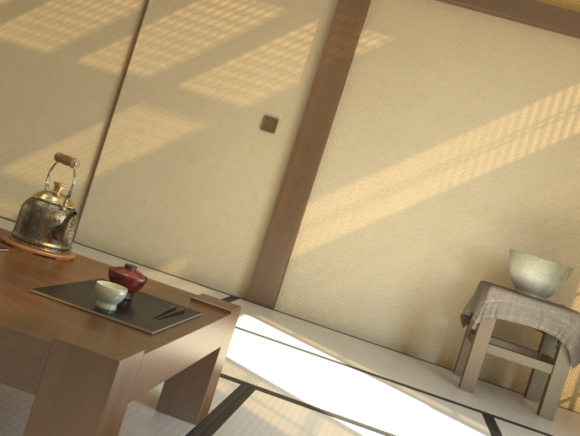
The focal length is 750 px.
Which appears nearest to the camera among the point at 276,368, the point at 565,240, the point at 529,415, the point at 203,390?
the point at 203,390

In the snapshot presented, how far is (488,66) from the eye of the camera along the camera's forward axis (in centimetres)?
473

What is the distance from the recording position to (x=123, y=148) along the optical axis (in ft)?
16.7

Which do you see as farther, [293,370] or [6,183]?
[6,183]

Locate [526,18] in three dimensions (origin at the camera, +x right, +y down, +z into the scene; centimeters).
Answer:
(149, -125, 463)

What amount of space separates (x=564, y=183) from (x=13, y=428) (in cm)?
378

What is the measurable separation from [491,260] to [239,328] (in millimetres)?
1784

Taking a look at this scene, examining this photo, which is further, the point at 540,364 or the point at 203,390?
the point at 540,364

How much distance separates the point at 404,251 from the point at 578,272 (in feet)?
3.54

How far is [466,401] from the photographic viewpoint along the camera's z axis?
3.81m

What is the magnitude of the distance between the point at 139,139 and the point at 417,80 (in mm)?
1897

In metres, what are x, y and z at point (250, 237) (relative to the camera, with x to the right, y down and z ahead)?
(-0.26, 0.13, 4.94)

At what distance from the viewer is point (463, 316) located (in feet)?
15.0

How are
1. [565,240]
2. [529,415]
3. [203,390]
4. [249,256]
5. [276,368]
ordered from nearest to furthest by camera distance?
[203,390], [276,368], [529,415], [565,240], [249,256]

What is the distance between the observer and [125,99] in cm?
509

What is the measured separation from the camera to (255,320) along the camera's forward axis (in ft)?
13.9

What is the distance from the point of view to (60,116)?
17.0 feet

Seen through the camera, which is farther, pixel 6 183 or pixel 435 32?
pixel 6 183

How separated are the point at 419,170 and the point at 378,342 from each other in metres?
1.13

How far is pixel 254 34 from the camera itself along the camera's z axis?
4967 millimetres

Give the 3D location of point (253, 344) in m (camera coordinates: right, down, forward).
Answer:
(-0.17, 0.60, 3.56)

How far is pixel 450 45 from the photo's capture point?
15.6 feet

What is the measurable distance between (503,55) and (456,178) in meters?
0.84
